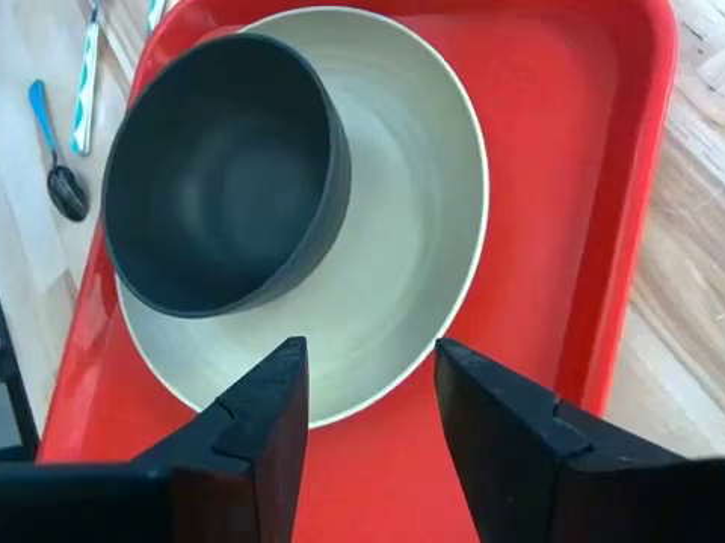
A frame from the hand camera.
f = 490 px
(1) With respect to the handle seen at (86,83), does a leftward slide of the gripper in the camera image move it toward it or away from it?
Options: toward it | away from it
Solution: toward it
(2) If this photo were printed and then turned round through a half circle, which side would the bowl seen at (227,195) be on, right or left?
Options: right | left
Solution: right
(3) From the wrist camera's view, on which side of the gripper, left or right, could another object sit while sharing the handle seen at (86,83)'s side?
Options: right | left
Solution: left
